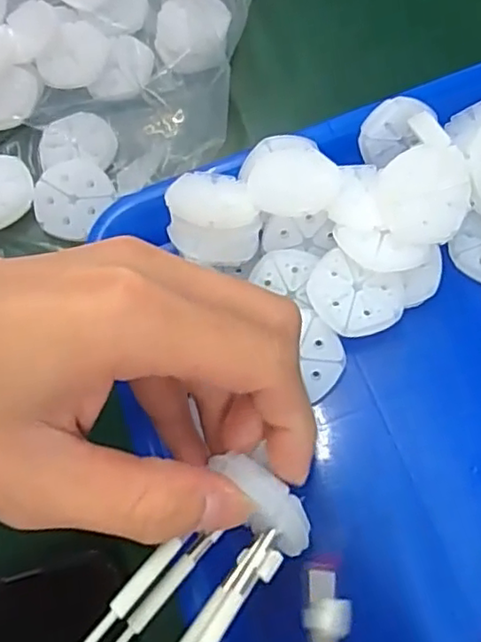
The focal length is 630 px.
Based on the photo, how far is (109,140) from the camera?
12.41 inches

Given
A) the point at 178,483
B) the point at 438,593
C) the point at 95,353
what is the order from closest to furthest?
the point at 95,353 < the point at 178,483 < the point at 438,593

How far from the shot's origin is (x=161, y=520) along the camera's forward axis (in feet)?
0.608

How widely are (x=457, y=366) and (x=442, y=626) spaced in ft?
0.312

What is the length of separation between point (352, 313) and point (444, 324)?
49mm

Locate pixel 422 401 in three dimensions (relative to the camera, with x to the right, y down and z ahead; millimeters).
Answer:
(77, 32, 270)

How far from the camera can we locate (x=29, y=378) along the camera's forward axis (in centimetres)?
17.1

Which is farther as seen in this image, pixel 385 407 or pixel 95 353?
pixel 385 407

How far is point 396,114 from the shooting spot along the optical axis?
0.893 feet

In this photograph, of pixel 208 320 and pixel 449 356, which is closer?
pixel 208 320

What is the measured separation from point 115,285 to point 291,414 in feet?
0.202

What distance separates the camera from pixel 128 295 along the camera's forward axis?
0.551ft

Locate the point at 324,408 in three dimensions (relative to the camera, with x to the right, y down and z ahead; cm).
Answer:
(3.6, 3.5, 27.3)

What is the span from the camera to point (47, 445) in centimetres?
17.9

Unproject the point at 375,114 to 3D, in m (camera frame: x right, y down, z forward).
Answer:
(0.062, -0.094, 0.273)

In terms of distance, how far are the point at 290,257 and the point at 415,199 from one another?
0.192 ft

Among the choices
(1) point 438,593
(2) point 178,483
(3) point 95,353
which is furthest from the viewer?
(1) point 438,593

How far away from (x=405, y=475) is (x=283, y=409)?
10.5cm

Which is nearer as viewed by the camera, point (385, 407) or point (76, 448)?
point (76, 448)

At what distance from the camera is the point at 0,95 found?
30.9 centimetres

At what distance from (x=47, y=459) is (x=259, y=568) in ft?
0.225

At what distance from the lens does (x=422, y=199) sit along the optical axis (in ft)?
0.794

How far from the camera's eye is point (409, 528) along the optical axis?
0.848 feet
